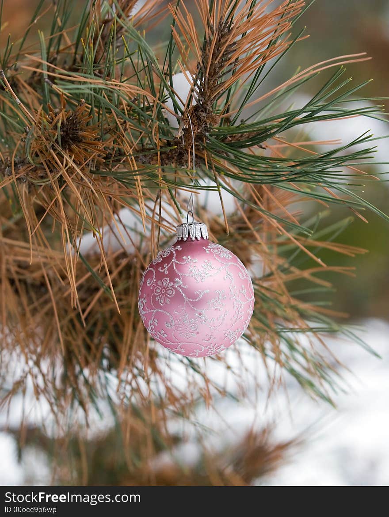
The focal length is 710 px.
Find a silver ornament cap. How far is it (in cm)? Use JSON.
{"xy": [192, 231], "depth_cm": 39.4}
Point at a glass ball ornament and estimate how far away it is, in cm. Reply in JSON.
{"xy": [196, 294], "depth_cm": 37.3}
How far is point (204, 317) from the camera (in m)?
0.374
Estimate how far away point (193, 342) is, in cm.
38.1
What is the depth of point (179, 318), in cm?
37.5
